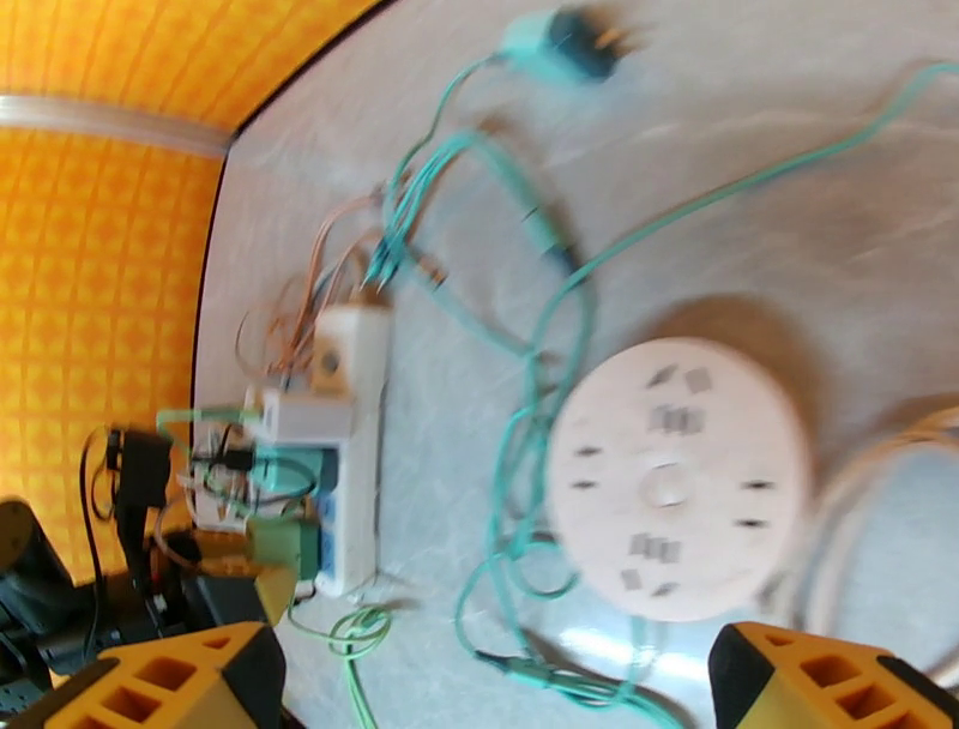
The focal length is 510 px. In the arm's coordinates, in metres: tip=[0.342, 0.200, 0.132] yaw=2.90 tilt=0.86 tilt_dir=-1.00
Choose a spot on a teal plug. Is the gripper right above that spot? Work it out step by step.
Teal plug: pixel (558, 43)
Where the gripper would land: (676, 547)
Offset right in the picture ≈ -0.031 m
Offset up in the picture ≈ 0.215 m
Picture right, in the arm's axes = (cos(yaw), sin(yaw)) = (cos(2.90), sin(2.90)) = (-0.971, 0.239)
Picture up, in the arm's axes = (-sin(yaw), cos(yaw)) = (-0.239, -0.971)
Move = offset right × picture right + offset up × picture up = -0.031 × (-0.971, 0.239) + 0.215 × (-0.239, -0.971) = (-0.021, -0.216) m
Goal = tip + move = (0.342, 0.200) + (-0.021, -0.216) = (0.321, -0.016) m
Distance to move = √((-0.021)² + (-0.216)²) = 0.217 m
Lined up (within 0.02 m)? 0.217 ≥ 0.02, so no
